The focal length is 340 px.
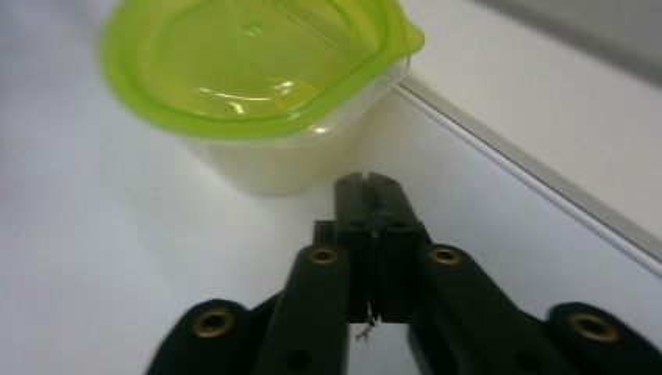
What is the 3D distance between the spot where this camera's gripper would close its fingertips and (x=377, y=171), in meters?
0.051

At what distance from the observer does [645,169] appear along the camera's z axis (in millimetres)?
138

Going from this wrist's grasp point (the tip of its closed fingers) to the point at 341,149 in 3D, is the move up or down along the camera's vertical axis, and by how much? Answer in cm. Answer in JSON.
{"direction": "up", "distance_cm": 2.5}

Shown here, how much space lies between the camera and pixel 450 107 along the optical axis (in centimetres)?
16.4

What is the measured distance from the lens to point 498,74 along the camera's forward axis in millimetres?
170

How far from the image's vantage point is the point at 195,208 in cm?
15.1

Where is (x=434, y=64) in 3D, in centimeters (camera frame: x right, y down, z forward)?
(5.4, -6.4, 17.6)

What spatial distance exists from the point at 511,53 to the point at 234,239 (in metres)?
0.168

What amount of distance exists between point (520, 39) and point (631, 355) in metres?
0.180

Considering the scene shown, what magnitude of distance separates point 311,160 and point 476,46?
11.2 cm

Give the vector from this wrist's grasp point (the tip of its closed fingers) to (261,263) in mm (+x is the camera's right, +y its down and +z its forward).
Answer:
(-37, 24, 24)

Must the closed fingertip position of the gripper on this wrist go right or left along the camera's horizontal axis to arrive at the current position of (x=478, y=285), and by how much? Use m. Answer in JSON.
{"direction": "right", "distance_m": 0.019}

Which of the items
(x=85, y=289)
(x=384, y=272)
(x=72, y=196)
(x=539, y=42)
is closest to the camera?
(x=384, y=272)

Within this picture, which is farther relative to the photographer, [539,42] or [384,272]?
[539,42]

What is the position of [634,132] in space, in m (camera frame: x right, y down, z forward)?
(0.133, -0.024, 0.148)

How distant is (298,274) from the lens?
6.7 centimetres

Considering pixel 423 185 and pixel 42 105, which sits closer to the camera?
pixel 423 185

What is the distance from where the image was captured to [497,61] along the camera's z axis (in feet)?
0.576

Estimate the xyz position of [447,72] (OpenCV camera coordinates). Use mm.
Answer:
(60, -58, 173)

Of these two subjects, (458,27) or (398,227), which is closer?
(398,227)

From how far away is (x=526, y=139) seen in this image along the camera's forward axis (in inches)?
5.85

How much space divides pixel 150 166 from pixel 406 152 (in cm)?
12.4

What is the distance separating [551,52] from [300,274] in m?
0.187

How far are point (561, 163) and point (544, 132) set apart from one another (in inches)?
0.67

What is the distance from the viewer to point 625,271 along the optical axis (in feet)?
0.428

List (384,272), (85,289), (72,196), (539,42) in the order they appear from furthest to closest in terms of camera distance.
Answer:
(539,42)
(72,196)
(85,289)
(384,272)

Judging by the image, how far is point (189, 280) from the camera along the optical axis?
134 mm
